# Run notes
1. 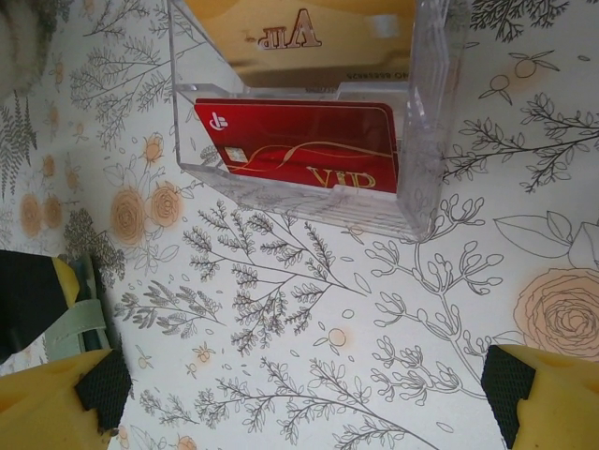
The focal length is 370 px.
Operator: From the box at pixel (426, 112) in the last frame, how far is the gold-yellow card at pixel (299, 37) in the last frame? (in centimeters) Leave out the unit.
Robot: 5.3
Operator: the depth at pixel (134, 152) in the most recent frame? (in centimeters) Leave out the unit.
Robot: 25.0
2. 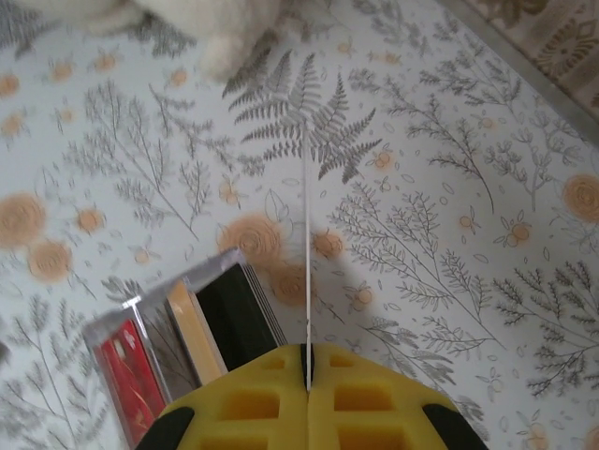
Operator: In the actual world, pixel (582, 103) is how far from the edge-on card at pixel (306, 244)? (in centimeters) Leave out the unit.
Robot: 27.9
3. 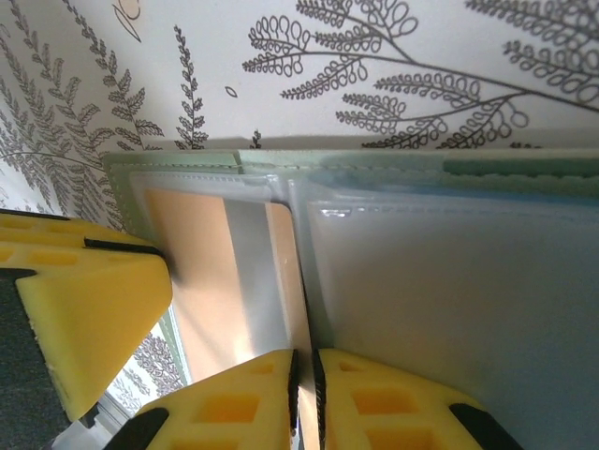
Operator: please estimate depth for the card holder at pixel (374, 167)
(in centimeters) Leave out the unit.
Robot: 6.3
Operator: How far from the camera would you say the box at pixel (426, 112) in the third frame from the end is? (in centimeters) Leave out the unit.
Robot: 12.2
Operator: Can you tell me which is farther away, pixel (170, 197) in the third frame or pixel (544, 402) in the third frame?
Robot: pixel (170, 197) in the third frame
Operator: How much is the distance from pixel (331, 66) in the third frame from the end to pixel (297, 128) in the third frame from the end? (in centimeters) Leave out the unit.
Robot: 2.8
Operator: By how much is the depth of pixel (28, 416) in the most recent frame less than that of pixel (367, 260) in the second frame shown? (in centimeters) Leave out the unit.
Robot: 19.0
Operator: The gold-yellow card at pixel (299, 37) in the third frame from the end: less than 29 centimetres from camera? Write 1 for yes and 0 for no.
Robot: 1
